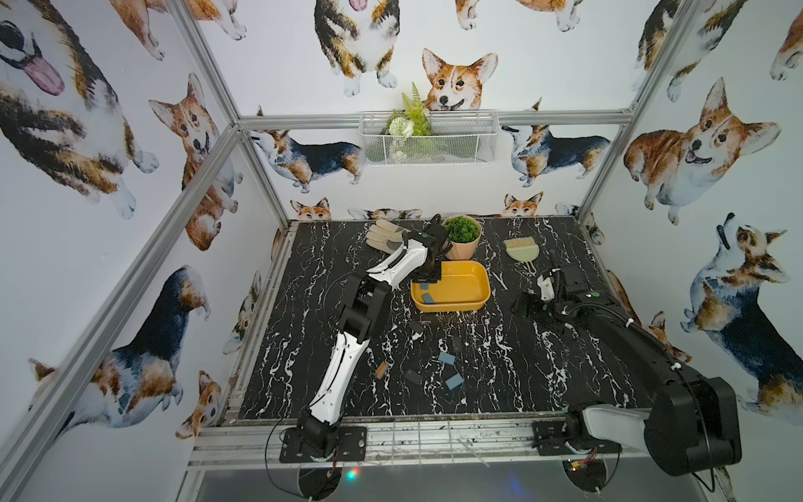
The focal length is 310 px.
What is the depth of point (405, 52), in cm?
82.5
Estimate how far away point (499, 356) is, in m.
0.889
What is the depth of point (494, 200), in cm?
121.7
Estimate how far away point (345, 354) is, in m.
0.641
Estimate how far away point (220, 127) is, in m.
0.888
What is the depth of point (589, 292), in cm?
63.1
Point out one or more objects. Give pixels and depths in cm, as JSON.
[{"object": "blue eraser", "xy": [446, 357], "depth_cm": 89.1}, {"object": "black eraser", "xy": [414, 324], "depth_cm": 96.0}, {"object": "artificial fern and flower", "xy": [409, 124], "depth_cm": 83.3}, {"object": "aluminium front rail", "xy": [246, 445], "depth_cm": 76.4}, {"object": "orange white eraser", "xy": [382, 369], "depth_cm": 86.5}, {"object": "black eraser", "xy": [411, 375], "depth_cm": 85.6}]
